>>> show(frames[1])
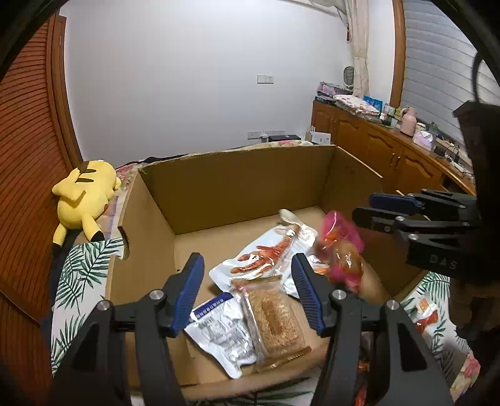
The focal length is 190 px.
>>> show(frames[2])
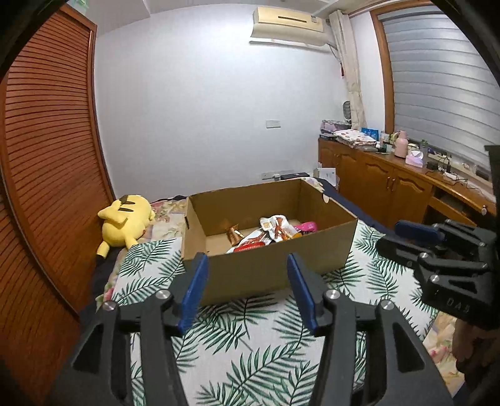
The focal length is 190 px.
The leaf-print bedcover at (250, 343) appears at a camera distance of 244 millimeters.
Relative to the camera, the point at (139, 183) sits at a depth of 1919 millimeters.
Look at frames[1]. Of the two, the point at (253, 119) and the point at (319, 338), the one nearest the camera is the point at (319, 338).
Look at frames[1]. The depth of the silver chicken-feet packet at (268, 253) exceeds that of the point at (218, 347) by 93 millimeters.
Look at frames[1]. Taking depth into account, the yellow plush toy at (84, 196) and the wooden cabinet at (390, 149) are 1839 millimeters apart.
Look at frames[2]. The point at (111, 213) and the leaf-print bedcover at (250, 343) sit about 921 millimeters from each other.
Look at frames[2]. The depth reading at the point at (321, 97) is 1949 millimeters.
